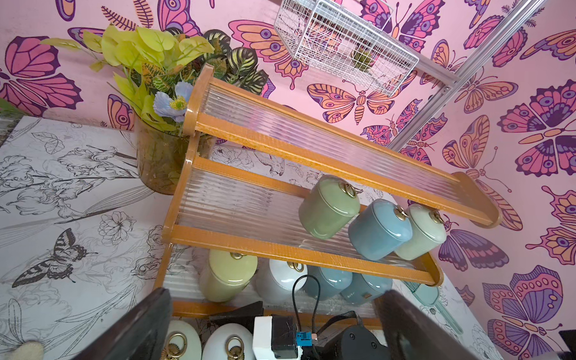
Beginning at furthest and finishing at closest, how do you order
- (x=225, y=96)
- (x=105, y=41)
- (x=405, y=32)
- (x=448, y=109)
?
1. (x=448, y=109)
2. (x=405, y=32)
3. (x=105, y=41)
4. (x=225, y=96)

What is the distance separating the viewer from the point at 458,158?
771mm

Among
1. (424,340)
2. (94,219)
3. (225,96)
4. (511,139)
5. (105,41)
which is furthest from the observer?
(511,139)

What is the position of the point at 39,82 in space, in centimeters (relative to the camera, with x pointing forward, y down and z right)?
(42.2, -19.2, -51.9)

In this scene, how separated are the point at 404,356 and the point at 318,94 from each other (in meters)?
0.66

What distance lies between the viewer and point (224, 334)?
28.2 cm

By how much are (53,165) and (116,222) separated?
6.70 inches

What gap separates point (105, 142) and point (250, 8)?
430 millimetres

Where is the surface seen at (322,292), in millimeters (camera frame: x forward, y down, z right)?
(425, 204, 66)

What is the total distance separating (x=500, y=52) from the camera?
69.8cm

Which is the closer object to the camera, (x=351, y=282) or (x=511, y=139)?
(x=351, y=282)

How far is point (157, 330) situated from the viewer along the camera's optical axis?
8.1cm

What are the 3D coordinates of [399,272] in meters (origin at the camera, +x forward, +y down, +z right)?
(0.399, 0.155, 0.199)

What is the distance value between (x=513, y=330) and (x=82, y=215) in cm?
107.0

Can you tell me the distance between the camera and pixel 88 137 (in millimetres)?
463

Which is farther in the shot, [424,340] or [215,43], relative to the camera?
[215,43]

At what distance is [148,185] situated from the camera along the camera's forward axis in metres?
0.45

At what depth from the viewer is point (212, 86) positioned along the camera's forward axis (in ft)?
0.85

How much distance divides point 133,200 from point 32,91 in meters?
0.32

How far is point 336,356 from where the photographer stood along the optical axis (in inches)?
10.02

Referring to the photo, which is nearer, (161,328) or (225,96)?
(161,328)

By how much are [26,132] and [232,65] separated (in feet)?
1.43

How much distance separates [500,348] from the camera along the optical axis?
647 millimetres
